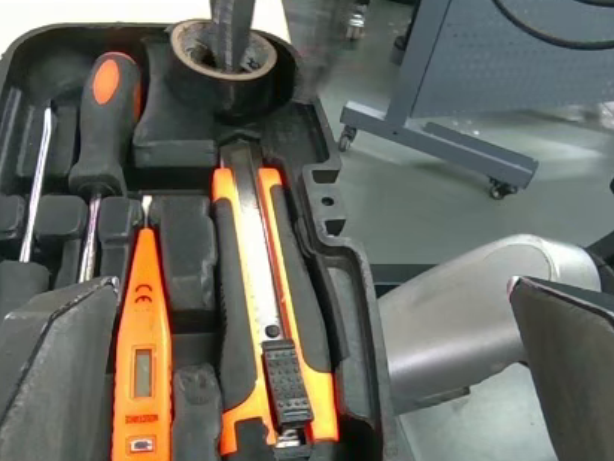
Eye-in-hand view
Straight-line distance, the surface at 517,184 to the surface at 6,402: 58.2 in.
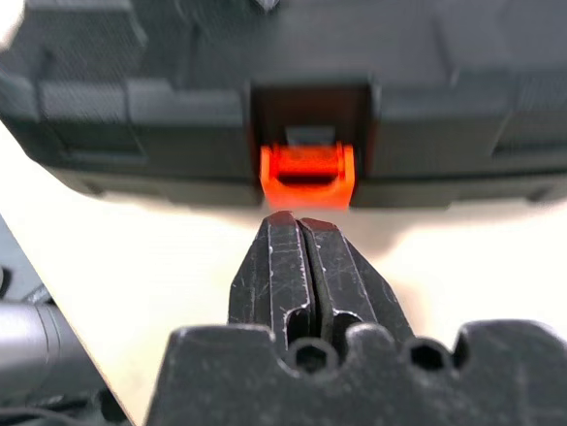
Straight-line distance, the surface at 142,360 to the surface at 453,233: 5.0 in.
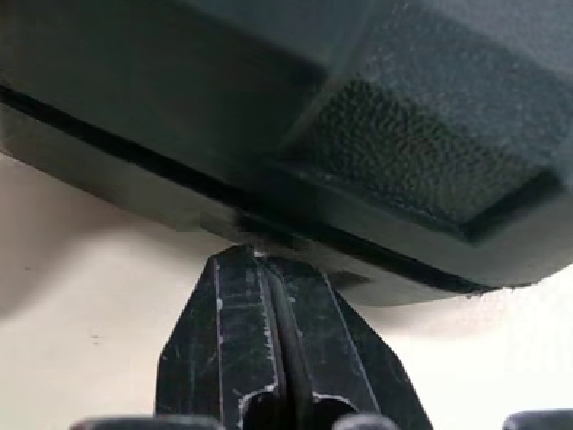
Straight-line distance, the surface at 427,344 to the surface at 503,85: 2.8 in.
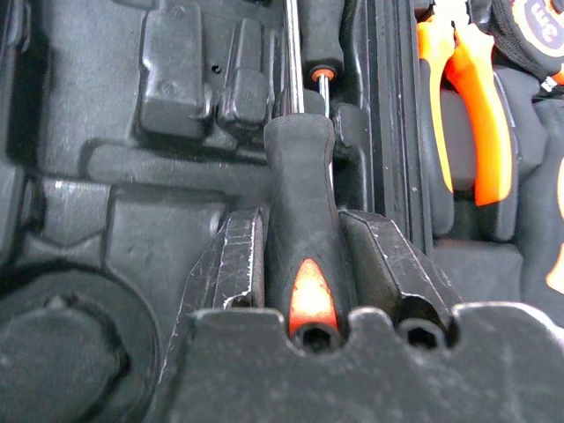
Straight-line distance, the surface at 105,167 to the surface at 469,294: 5.6 in.
